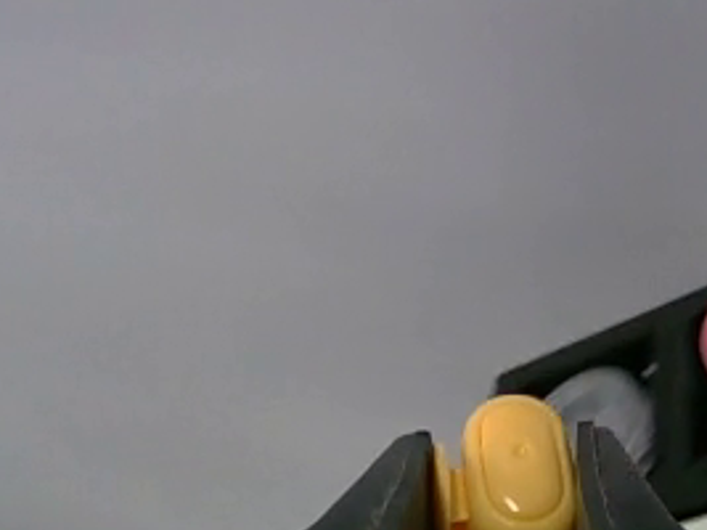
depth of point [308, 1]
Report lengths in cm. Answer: about 50.1 cm
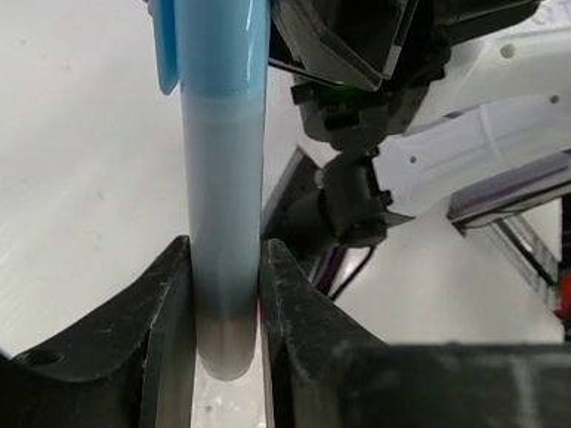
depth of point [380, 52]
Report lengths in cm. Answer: about 15.4 cm
